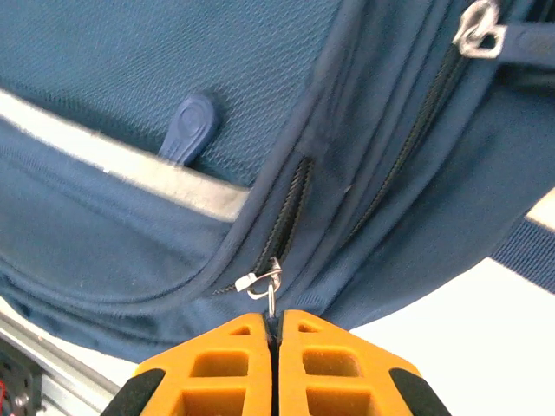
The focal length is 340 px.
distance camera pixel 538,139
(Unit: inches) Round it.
4
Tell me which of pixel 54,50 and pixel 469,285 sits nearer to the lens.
pixel 54,50
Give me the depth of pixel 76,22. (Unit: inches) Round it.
5
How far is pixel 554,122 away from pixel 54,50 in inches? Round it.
7
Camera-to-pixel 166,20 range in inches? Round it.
4
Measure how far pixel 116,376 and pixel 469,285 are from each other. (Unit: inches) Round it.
11
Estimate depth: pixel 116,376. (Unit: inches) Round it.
11
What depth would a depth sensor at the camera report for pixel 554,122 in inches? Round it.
4
